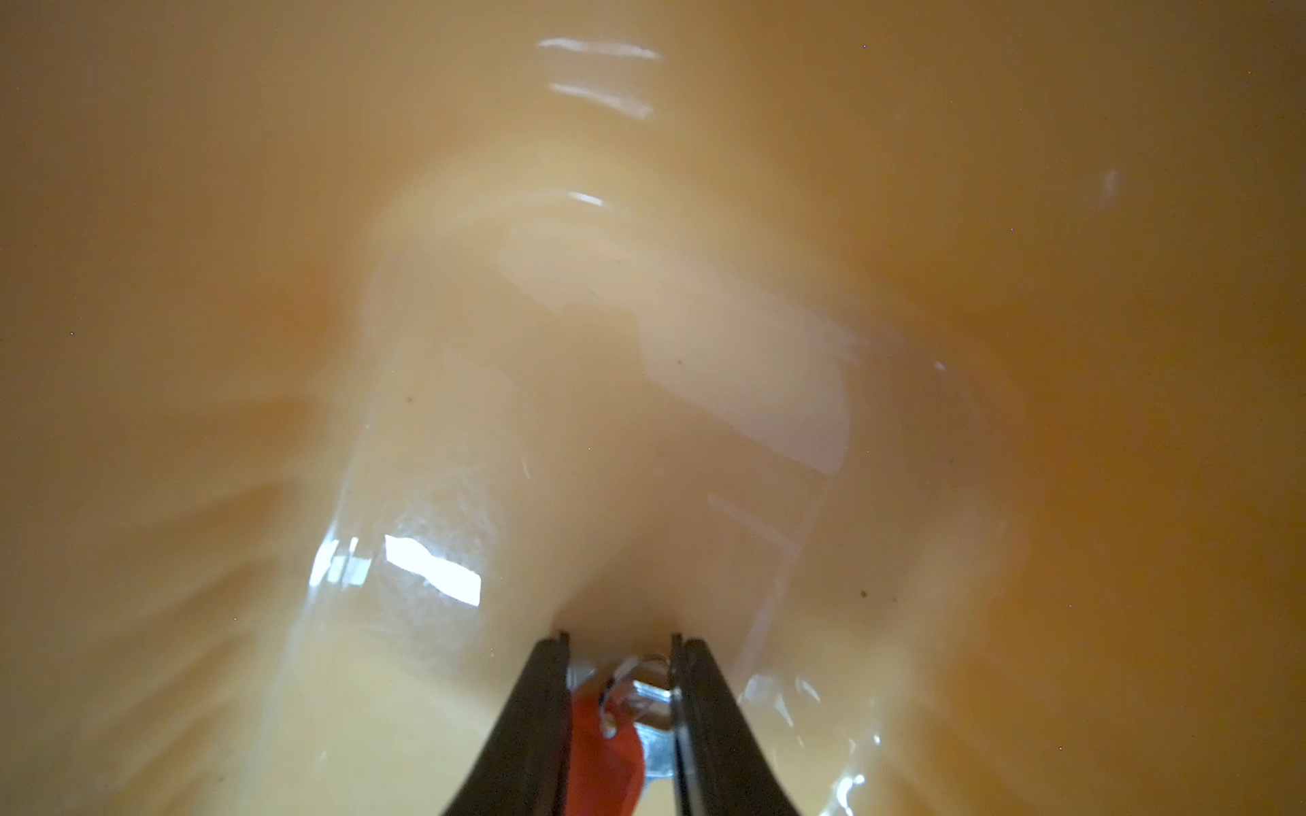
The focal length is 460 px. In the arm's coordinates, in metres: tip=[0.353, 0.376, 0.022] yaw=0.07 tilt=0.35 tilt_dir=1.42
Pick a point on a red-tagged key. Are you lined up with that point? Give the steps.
Red-tagged key: pixel (608, 749)
Spot straight below the gripper: (632, 648)
Offset right in the picture ≈ -0.006 m
Offset up in the picture ≈ -0.015 m
Picture right, in the arm's axes = (cos(yaw), sin(yaw)) = (cos(0.07), sin(0.07)) = (0.998, 0.070)
Picture up, in the arm's axes = (-sin(yaw), cos(yaw)) = (-0.070, 0.998)
Move = offset right · picture right + offset up · picture up = -0.006 · (0.998, 0.070) + (-0.015) · (-0.070, 0.998) = (-0.005, -0.015) m
New position = tip + move = (0.353, 0.376) + (-0.005, -0.015) = (0.348, 0.361) m
Distance to move = √((-0.005)² + (-0.015)²) = 0.016 m
Lined up (within 0.02 m)? 0.016 < 0.02, so yes
